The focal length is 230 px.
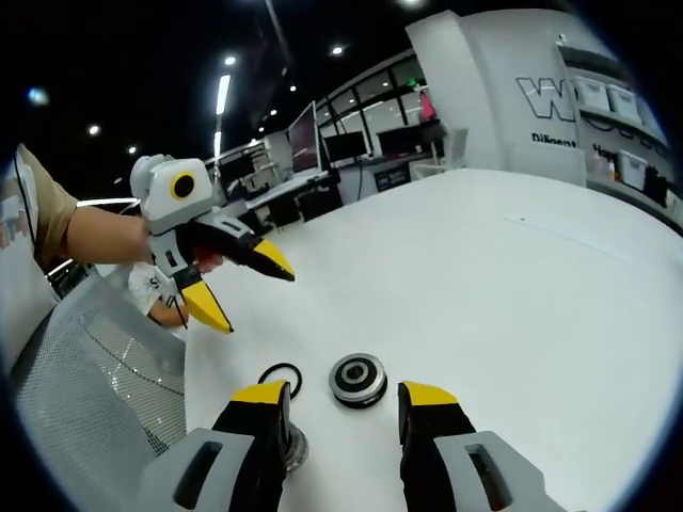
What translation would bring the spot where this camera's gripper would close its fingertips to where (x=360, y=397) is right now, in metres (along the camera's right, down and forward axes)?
(0.007, 0.025, 0.013)

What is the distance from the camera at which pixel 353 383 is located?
0.478ft

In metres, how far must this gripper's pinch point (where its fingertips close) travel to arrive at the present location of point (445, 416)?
0.070

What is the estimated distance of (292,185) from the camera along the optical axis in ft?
1.990

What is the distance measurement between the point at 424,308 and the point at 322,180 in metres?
0.550

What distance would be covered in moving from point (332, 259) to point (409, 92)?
124.44 inches

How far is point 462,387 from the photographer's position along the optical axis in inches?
5.33

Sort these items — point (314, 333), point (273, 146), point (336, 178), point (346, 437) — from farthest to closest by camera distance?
point (273, 146), point (336, 178), point (314, 333), point (346, 437)

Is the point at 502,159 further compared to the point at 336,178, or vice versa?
the point at 502,159

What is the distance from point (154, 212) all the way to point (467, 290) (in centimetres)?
32.5

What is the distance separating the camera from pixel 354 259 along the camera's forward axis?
34.9cm

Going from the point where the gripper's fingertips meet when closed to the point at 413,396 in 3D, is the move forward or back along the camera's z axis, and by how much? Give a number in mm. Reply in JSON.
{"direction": "back", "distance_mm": 44}

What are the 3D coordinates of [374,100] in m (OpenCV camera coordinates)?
(0.458, -2.586, 2.696)

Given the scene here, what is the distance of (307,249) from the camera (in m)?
0.440

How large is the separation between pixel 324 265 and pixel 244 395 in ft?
0.915

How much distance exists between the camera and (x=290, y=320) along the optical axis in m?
0.258

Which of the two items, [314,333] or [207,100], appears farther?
[207,100]

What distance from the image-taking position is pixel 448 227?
0.369 metres

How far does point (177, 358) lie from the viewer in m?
0.246

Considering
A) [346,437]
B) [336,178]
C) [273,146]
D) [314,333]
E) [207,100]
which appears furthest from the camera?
[273,146]

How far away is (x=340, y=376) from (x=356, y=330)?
2.73 inches

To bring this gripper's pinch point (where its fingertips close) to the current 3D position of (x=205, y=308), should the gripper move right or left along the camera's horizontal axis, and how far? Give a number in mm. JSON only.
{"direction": "left", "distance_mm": 104}

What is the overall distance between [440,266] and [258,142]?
449.0 cm

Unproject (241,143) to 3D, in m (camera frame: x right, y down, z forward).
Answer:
(-1.999, -2.503, 3.592)

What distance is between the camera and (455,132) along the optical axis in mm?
1439

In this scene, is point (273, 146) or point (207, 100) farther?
point (273, 146)

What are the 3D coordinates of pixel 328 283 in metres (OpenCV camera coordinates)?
(-0.022, 0.017, 0.311)
